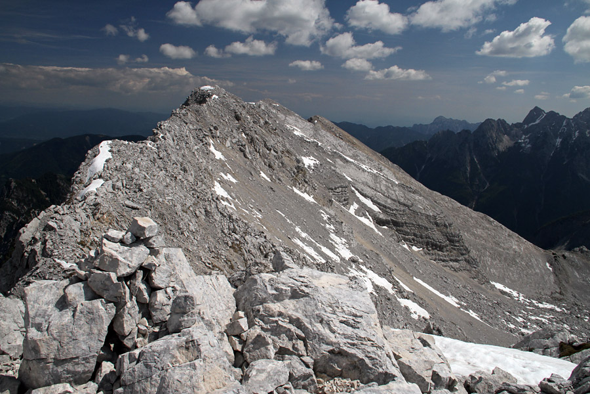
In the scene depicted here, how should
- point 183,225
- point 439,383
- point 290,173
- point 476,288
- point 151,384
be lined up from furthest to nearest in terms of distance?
1. point 476,288
2. point 290,173
3. point 183,225
4. point 439,383
5. point 151,384

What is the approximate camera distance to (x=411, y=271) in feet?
185

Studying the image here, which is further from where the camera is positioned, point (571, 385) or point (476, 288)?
point (476, 288)

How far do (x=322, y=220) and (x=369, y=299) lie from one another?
118 ft

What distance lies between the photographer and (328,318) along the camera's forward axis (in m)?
12.6

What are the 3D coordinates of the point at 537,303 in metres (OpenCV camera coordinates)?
(55.31, 24.17, 74.25)

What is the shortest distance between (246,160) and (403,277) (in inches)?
1194

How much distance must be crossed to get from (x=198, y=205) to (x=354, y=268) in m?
23.0

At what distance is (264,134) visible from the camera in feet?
205

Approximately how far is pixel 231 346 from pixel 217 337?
2.03ft

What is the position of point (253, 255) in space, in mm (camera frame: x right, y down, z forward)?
(-3372, 4700, 26344)

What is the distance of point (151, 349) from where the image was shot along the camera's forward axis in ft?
31.8

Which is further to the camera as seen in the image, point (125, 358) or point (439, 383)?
point (439, 383)

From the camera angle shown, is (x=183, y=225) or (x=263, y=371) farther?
(x=183, y=225)

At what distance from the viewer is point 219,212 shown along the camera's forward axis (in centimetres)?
2769

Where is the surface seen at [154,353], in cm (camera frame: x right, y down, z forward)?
(-415, 461, 959)

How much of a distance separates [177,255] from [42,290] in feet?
13.7

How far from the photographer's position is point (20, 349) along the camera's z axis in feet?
34.7

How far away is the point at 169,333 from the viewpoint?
10.7 metres

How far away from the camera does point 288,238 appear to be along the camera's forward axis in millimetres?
34906

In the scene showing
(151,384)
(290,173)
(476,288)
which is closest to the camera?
(151,384)

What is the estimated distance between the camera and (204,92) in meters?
58.2

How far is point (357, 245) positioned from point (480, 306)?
2834 centimetres
